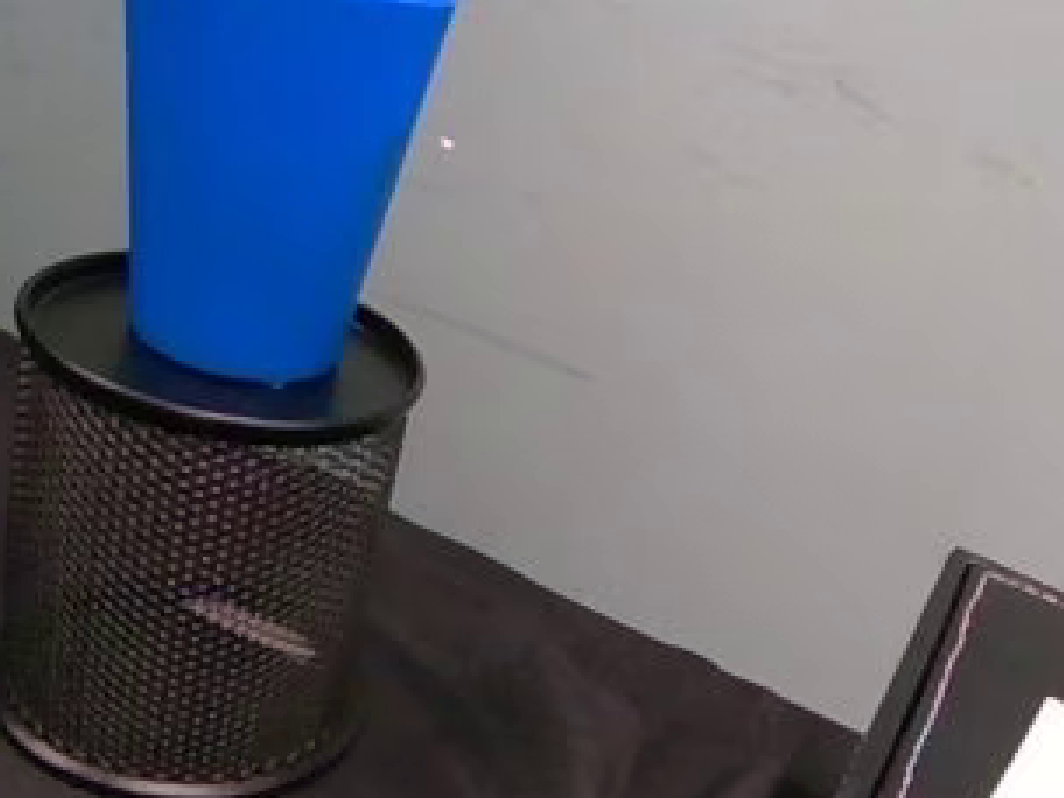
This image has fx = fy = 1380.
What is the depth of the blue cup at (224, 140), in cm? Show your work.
Actual size ≈ 5.0 cm
Edges: (132, 111), (389, 194)
Apparent size = √((389 - 132)² + (194 - 111)²) = 270 px
Depth = focal length × actual size / apparent size = 1380 × 5.0 / 270 = 25.6 cm
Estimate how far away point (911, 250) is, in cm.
65.1
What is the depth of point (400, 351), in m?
0.32
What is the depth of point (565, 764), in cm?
36.1
